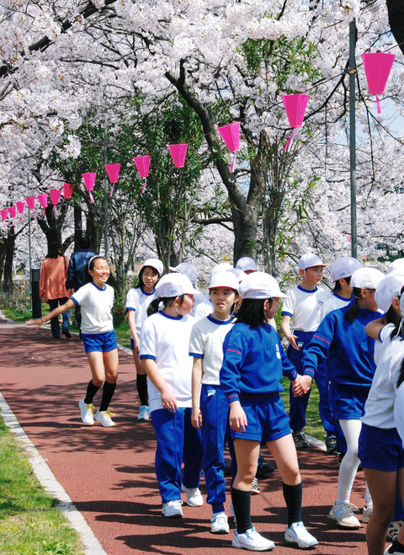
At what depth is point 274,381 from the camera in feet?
15.3

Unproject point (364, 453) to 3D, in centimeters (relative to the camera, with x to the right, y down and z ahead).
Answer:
(85, 92, 397)

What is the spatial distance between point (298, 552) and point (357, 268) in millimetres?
2480

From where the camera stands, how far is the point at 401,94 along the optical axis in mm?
16516

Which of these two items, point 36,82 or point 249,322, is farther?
point 36,82

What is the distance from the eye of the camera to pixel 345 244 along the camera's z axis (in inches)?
837

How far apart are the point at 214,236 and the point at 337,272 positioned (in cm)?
2358

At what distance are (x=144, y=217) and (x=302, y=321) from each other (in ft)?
40.9

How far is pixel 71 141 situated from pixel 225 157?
231 inches

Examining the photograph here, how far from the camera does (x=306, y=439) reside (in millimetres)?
7809

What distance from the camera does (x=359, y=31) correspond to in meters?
12.3

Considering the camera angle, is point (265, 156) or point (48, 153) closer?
point (265, 156)

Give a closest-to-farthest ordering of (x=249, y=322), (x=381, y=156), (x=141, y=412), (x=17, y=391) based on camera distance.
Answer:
(x=249, y=322) → (x=141, y=412) → (x=17, y=391) → (x=381, y=156)

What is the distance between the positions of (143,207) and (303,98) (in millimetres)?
8991

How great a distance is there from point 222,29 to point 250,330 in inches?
347

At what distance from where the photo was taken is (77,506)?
562 cm

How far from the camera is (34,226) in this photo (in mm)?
41125

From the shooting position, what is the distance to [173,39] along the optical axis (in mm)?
12594

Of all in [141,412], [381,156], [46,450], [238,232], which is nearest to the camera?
[46,450]

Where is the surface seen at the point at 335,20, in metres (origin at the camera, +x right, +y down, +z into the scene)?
(2.25, -4.34, 12.87)

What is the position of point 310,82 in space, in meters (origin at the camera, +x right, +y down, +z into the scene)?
(1.78, -3.21, 12.51)

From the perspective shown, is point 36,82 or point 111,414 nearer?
point 111,414

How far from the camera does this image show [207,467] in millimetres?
5148
